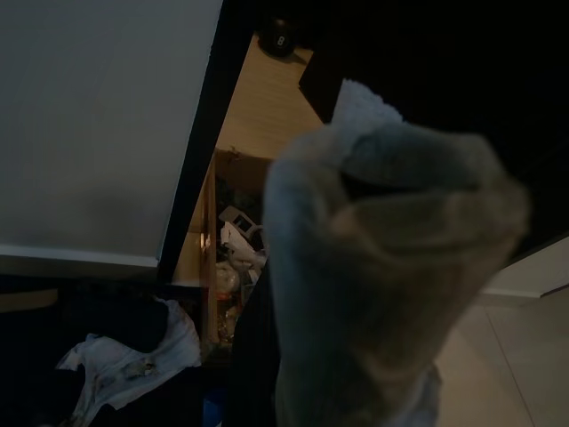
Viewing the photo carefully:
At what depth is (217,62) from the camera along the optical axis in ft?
1.081

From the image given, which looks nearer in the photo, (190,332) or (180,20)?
(180,20)

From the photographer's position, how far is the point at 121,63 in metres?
0.341

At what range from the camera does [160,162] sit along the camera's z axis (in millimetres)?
461

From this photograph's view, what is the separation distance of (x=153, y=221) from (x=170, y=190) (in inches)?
3.68

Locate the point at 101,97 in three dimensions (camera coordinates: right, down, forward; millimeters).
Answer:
(-190, -117, 371)

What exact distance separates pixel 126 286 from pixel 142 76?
476 mm

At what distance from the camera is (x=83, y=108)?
37.9 centimetres

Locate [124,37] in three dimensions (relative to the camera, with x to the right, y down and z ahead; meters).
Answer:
(-0.143, -0.153, 0.318)

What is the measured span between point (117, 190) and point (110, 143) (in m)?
0.095

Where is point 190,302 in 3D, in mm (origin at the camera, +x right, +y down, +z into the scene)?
(-196, 187, 739)

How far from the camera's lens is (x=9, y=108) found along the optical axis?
0.366 metres

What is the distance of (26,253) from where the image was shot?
59.7cm

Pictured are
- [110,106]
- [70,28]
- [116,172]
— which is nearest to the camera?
[70,28]

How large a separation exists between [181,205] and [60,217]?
0.189m

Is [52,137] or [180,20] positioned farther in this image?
[52,137]

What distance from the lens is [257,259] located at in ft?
2.534

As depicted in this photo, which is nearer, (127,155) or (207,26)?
(207,26)

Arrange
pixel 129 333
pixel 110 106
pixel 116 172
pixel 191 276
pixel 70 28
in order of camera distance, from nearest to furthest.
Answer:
1. pixel 70 28
2. pixel 110 106
3. pixel 116 172
4. pixel 129 333
5. pixel 191 276

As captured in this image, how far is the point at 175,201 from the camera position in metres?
0.513

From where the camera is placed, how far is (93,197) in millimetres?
507

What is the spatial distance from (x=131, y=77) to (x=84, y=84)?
0.155 feet

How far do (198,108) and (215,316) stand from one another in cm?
34.9
